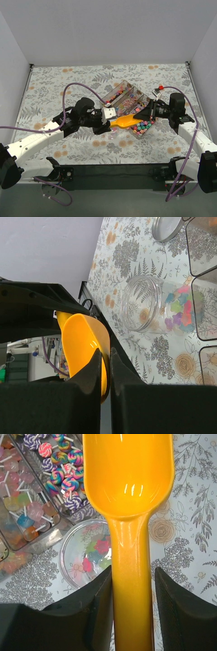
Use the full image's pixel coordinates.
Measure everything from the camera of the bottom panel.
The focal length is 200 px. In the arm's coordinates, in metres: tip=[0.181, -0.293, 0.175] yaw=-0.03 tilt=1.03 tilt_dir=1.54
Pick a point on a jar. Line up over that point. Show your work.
Jar: pixel (69, 544)
Spot straight below the gripper: (134, 570)
Offset right in the picture ≈ -0.104 m
Offset up in the picture ≈ 0.045 m
Picture right, in the arm's axes = (cos(yaw), sin(yaw)) = (cos(-0.03), sin(-0.03)) = (1.000, -0.030)
Picture up, in the arm's axes = (-sin(yaw), cos(yaw)) = (0.030, 1.000)
Move = offset right · picture right + offset up · picture up = -0.104 · (1.000, -0.030) + 0.045 · (0.030, 1.000) = (-0.103, 0.048) m
New position = tip + move = (0.181, -0.293) + (-0.103, 0.048) = (0.078, -0.245) m
Distance to move = √((-0.103)² + 0.048²) = 0.114 m
Lined up to begin with (within 0.02 m)? 0.114 ≥ 0.02, so no
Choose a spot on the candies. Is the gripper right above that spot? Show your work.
Candies: pixel (54, 458)
Spot straight below the gripper: (134, 570)
Offset right in the picture ≈ -0.133 m
Offset up in the picture ≈ 0.184 m
Picture right, in the arm's axes = (cos(yaw), sin(yaw)) = (cos(-0.03), sin(-0.03)) = (1.000, -0.030)
Picture up, in the arm's axes = (-sin(yaw), cos(yaw)) = (0.030, 1.000)
Move = offset right · picture right + offset up · picture up = -0.133 · (1.000, -0.030) + 0.184 · (0.030, 1.000) = (-0.127, 0.188) m
New position = tip + move = (0.181, -0.293) + (-0.127, 0.188) = (0.054, -0.105) m
Distance to move = √((-0.127)² + 0.188²) = 0.227 m
Lined up (within 0.02 m)? 0.227 ≥ 0.02, so no
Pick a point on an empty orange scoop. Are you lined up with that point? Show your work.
Empty orange scoop: pixel (128, 468)
Spot straight below the gripper: (134, 570)
Offset right in the picture ≈ -0.004 m
Offset up in the picture ≈ 0.075 m
Picture right, in the arm's axes = (cos(yaw), sin(yaw)) = (cos(-0.03), sin(-0.03)) = (1.000, -0.030)
Picture up, in the arm's axes = (-sin(yaw), cos(yaw)) = (0.030, 1.000)
Move = offset right · picture right + offset up · picture up = -0.004 · (1.000, -0.030) + 0.075 · (0.030, 1.000) = (-0.002, 0.075) m
New position = tip + move = (0.181, -0.293) + (-0.002, 0.075) = (0.179, -0.218) m
Distance to move = √((-0.002)² + 0.075²) = 0.075 m
Lined up (within 0.02 m)? 0.075 ≥ 0.02, so no
